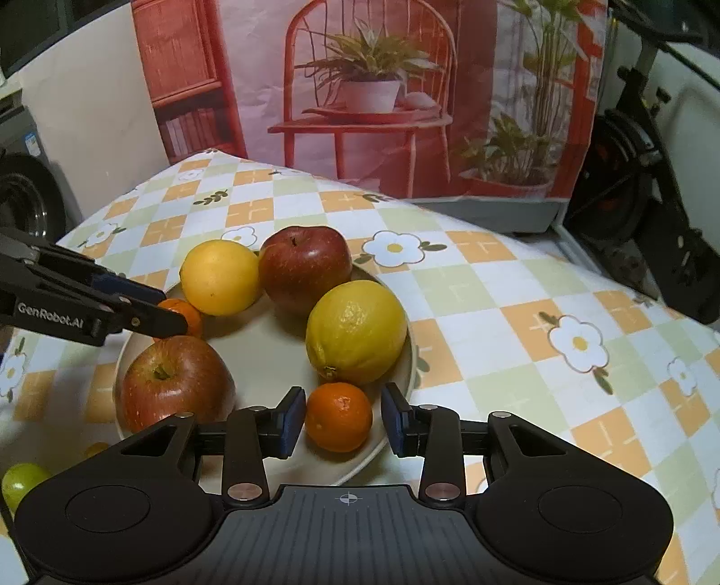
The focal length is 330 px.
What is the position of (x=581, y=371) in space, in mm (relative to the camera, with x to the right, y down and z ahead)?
(169, 41, 194)

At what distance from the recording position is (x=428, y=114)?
2.351 ft

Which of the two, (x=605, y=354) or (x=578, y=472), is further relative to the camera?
(x=605, y=354)

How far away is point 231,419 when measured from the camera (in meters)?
0.091

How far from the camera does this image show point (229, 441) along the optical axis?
0.078 m

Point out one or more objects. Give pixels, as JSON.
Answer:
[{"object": "small green fruit", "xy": [20, 483]}]

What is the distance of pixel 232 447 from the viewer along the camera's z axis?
0.244 ft

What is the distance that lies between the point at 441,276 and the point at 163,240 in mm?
298

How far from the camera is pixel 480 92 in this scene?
669mm

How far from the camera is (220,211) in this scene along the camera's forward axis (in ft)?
1.204

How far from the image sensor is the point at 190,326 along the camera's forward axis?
204 mm

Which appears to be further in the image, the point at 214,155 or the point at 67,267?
the point at 214,155

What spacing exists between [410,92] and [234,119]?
16.74 inches

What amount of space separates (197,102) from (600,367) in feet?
2.816

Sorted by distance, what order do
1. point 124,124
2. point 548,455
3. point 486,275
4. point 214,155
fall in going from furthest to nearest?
point 124,124
point 214,155
point 486,275
point 548,455

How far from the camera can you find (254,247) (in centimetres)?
31.0

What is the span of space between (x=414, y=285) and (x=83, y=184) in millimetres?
1331

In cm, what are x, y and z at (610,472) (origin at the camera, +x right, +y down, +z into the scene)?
(5.7, 3.4, 4.9)
